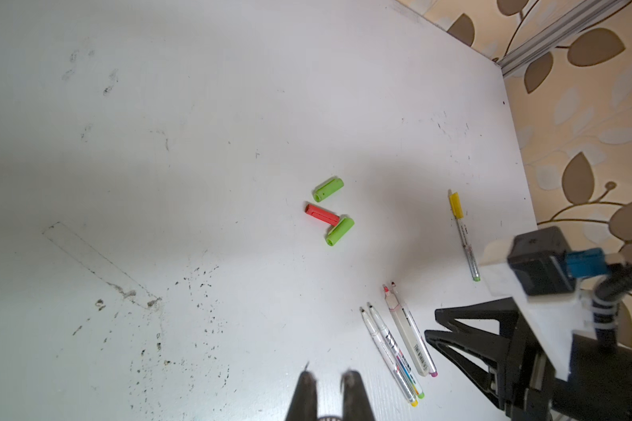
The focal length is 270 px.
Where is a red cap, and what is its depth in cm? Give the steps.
Position in the image: (316, 212)
Edges: (306, 207), (338, 222)
Apparent span = √((338 - 306)² + (222 - 207)²) = 35 px
Actual span ≈ 4.1 cm
Depth = focal length · actual span / apparent span = 270 · 4.1 / 35 = 31.6 cm
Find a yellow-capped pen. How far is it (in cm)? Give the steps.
Position in the image: (454, 200)
Edges: (452, 193), (476, 281)
Apparent span = √((476 - 452)² + (281 - 193)²) = 91 px
Actual span ≈ 13.9 cm
Depth = focal length · actual span / apparent span = 270 · 13.9 / 91 = 41.2 cm
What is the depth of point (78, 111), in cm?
20.3
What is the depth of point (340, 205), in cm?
32.0
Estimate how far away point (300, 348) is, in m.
0.261
